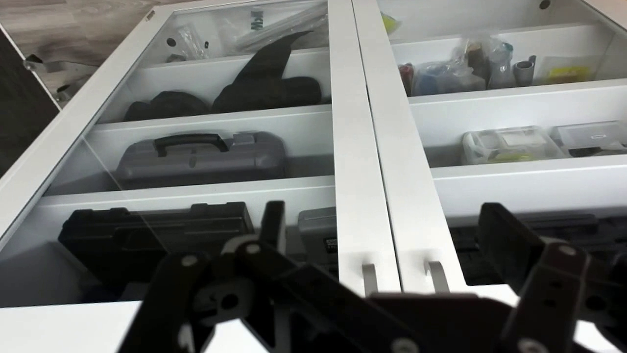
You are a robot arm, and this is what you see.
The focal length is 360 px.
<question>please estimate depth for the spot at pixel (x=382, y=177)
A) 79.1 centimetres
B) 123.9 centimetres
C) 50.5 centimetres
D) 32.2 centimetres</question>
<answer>C) 50.5 centimetres</answer>
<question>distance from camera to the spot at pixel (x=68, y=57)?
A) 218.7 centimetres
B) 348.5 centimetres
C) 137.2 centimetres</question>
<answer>C) 137.2 centimetres</answer>
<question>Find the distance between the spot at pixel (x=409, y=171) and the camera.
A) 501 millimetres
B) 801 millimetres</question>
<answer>A) 501 millimetres</answer>
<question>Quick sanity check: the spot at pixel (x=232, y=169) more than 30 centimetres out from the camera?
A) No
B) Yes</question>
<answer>B) Yes</answer>
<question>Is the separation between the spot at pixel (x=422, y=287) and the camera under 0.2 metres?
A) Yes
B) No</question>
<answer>B) No</answer>
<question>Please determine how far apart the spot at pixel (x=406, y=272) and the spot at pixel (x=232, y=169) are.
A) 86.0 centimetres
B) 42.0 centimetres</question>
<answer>B) 42.0 centimetres</answer>
